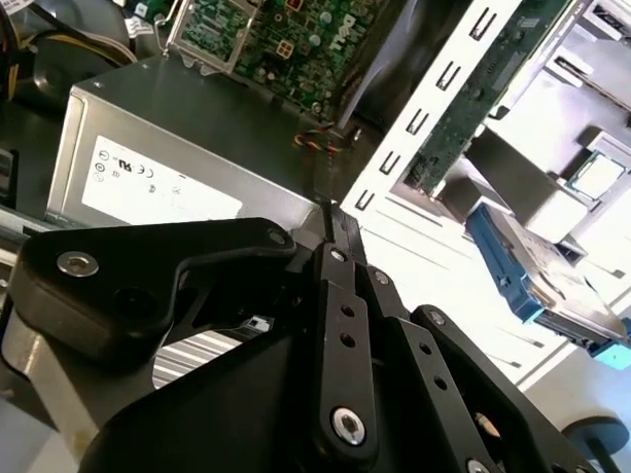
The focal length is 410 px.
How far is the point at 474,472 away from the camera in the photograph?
0.062 m

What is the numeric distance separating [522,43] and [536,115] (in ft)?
0.320

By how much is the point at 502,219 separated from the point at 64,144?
12.89 inches

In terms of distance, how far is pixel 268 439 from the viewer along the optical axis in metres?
0.062

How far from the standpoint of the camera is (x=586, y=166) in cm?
34.8

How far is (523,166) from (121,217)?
256 millimetres

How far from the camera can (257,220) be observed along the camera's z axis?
0.114m

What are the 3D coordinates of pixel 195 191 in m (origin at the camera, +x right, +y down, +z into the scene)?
(-0.064, -0.024, 0.217)

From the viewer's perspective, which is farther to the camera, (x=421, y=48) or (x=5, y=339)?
(x=421, y=48)

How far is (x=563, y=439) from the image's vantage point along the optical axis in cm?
8.4

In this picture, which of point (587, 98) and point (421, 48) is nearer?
point (421, 48)

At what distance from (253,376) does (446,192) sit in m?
0.339

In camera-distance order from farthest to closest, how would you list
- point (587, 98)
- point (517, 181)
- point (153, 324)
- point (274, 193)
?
point (587, 98)
point (517, 181)
point (274, 193)
point (153, 324)

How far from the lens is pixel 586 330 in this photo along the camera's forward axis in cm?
26.6

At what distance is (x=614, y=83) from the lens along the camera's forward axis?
1.058 feet

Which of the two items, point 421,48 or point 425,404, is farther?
point 421,48

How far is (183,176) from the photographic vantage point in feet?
0.697

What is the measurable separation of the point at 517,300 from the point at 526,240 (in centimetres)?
10.0

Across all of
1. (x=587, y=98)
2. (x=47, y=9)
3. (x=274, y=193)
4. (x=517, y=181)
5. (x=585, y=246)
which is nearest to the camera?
(x=274, y=193)

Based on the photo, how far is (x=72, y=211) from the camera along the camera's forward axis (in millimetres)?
225

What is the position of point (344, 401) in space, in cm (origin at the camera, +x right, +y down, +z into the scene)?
(0.5, 2.7, 6.5)

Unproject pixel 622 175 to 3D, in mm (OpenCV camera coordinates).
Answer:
(274, -55, 359)

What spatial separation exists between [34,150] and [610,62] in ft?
1.465
